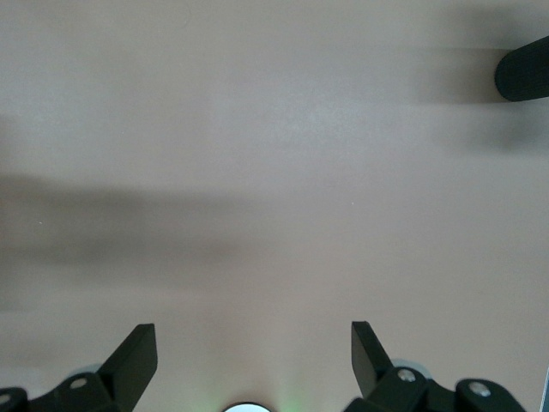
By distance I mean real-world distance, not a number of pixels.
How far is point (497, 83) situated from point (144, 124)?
673mm

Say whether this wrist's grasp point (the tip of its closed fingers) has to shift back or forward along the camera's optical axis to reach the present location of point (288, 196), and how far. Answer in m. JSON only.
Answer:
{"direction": "forward", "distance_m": 0.491}

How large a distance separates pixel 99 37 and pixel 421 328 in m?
0.86

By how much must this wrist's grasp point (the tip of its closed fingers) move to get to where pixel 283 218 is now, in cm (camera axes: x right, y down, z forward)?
(2.5, -3.8, 49.9)

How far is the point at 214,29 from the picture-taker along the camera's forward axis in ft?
1.95

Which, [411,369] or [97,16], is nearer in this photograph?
[411,369]

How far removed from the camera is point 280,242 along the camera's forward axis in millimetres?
671

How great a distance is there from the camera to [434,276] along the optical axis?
0.69 metres

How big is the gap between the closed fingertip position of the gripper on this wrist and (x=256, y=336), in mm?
587

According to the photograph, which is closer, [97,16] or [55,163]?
[97,16]

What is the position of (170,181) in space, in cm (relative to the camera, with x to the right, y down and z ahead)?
(-20.6, -5.0, 64.3)

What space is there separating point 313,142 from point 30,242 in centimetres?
59.5

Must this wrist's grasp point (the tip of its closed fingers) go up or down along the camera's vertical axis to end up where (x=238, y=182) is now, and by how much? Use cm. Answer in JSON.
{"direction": "up", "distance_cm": 10.8}

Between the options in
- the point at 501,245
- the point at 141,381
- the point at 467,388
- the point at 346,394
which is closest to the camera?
the point at 467,388

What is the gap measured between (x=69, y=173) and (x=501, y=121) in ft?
2.77

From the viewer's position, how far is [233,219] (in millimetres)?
659

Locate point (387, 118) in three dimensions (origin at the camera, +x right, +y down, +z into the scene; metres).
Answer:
(0.212, -0.171, 0.633)

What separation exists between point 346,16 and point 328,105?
0.16m

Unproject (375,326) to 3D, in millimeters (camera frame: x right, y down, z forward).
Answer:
(213, 257, 712)

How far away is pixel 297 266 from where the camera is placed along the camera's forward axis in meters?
0.68

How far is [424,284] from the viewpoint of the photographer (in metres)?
0.70

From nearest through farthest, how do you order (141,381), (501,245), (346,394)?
1. (141,381)
2. (501,245)
3. (346,394)

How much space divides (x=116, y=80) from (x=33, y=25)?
0.536 ft

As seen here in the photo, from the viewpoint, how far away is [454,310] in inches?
27.97

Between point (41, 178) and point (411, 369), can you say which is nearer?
point (411, 369)

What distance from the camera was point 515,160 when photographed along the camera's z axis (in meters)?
0.66

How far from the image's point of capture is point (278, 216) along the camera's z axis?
0.66 meters
